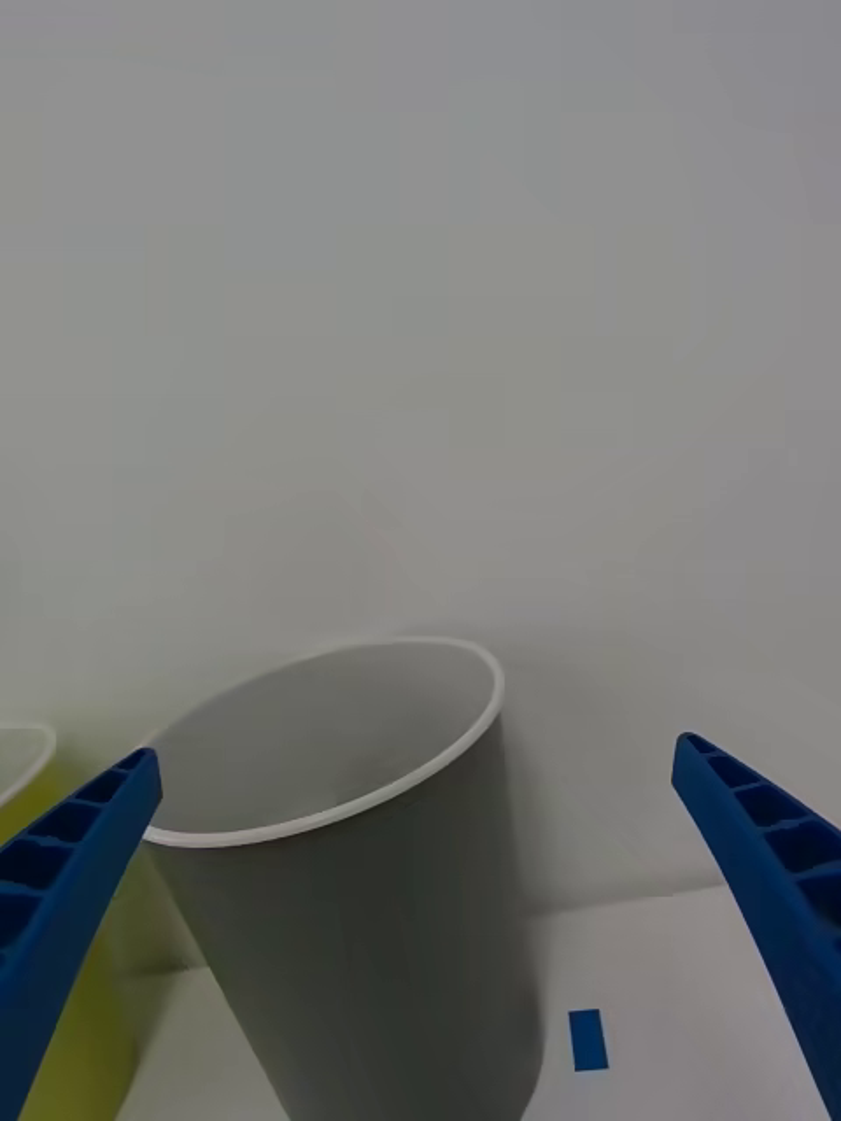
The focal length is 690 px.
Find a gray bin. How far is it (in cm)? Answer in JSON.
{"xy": [386, 929], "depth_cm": 29.2}
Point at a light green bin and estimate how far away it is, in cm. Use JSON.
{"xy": [121, 1036], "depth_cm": 44.2}
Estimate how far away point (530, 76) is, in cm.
37.0
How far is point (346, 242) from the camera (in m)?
0.400
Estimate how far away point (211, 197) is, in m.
0.398
